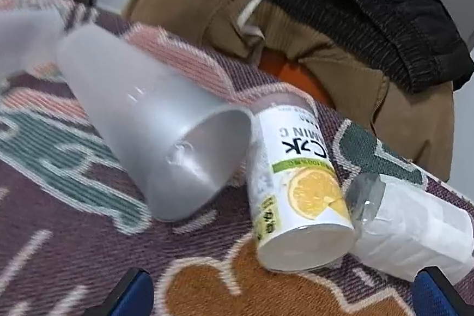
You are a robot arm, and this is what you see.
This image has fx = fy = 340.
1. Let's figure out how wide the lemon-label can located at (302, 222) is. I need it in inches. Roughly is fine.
2 in
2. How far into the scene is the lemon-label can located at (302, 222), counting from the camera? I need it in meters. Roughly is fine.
0.18 m
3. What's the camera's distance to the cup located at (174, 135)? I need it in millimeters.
165 mm
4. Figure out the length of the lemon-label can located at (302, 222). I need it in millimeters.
127 mm
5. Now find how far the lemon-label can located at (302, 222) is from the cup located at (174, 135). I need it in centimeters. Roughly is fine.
8 cm
